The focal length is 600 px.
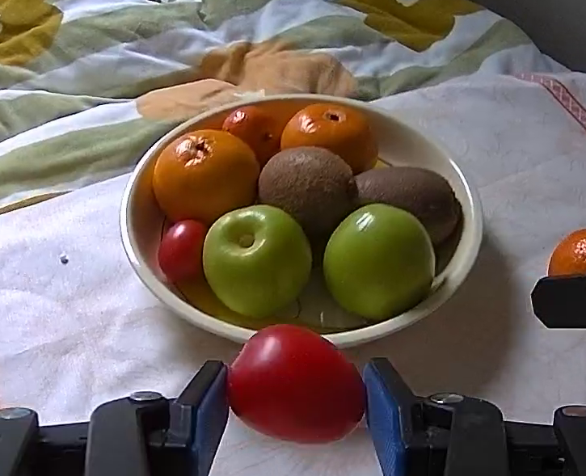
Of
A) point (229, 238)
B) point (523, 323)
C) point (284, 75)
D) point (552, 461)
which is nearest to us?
point (552, 461)

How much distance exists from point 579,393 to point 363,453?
12.1cm

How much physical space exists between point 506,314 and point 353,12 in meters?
0.735

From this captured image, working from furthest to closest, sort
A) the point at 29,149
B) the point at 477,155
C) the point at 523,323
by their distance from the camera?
the point at 29,149 → the point at 477,155 → the point at 523,323

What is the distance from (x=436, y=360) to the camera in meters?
0.303

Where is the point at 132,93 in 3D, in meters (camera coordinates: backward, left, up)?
(-0.809, 0.224, 0.202)

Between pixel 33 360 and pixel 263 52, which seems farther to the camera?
pixel 263 52

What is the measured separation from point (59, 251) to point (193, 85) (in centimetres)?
48.7

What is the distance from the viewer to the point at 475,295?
33.2cm

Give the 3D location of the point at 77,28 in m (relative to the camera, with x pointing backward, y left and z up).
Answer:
(-0.825, 0.322, 0.313)

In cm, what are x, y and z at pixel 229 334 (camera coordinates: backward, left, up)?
(-27.2, 2.9, -4.4)

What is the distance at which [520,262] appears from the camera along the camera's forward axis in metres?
0.349

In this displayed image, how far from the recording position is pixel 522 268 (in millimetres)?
345

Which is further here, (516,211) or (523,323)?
(516,211)

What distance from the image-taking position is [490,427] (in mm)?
94

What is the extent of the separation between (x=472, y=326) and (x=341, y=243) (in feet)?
0.297

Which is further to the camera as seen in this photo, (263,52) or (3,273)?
(263,52)

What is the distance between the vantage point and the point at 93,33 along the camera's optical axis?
2.700 ft

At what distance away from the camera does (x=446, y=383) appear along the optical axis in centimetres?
29.3

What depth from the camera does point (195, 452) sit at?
0.104m

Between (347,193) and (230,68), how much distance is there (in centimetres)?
58.2

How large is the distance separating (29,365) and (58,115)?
0.554 meters

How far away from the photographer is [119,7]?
0.850 m
